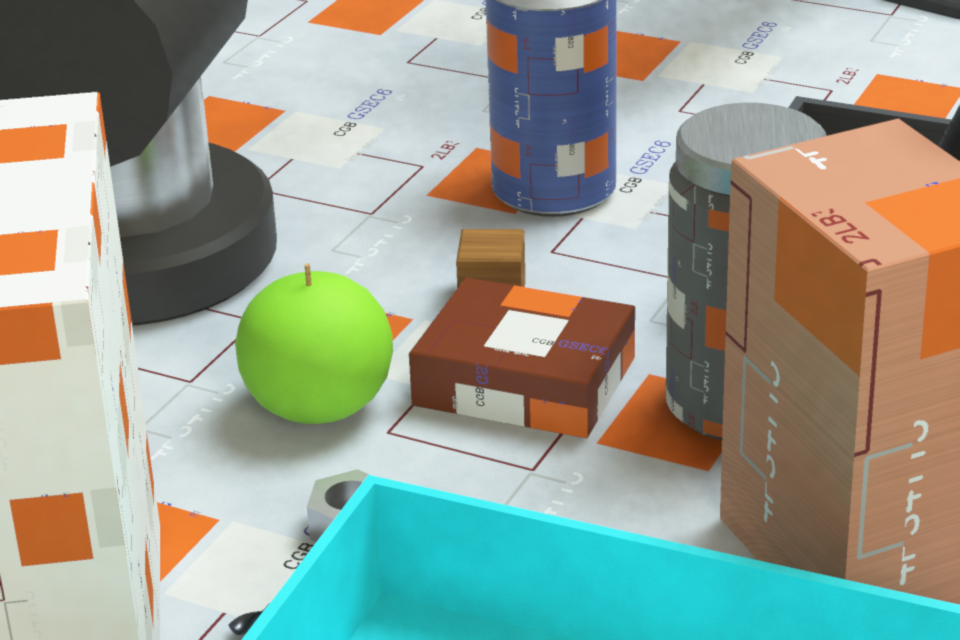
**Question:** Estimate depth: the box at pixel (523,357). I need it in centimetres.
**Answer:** 93.5 cm

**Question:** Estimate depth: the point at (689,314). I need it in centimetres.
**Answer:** 89.8 cm

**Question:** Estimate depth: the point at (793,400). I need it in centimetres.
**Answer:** 79.2 cm

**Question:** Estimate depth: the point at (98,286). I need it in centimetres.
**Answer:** 69.8 cm

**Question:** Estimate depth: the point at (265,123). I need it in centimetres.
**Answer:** 120.9 cm

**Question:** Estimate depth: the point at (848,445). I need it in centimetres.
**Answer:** 76.0 cm

